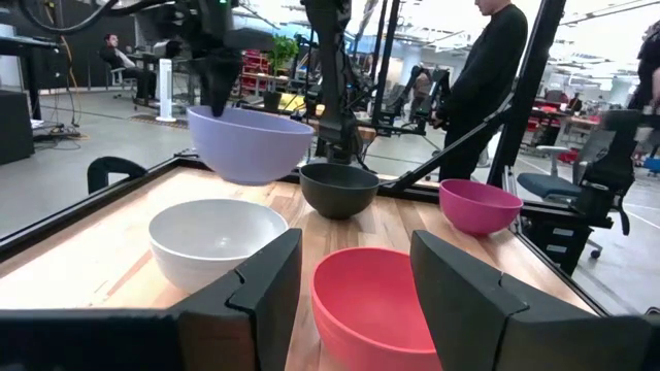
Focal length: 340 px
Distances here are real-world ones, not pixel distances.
The point at column 597, row 24 and the point at column 56, row 51 are 6.6m apart.
The additional distance from the camera to the point at column 395, row 345, beyond the point at column 504, row 303, is 0.3m.
Ranking the point at column 81, row 170 and the point at column 310, row 316 by depth, the farther comes out as the point at column 81, row 170.
The point at column 566, row 130 has a depth from the camera of 4.5m.
Relative to the camera, the point at column 597, row 24 sits at a depth of 4.3m.
The camera is separated from the point at column 56, row 51 by 3.7m.
Straight-line distance, the point at column 81, row 170 to the point at column 310, row 316: 3.4m.
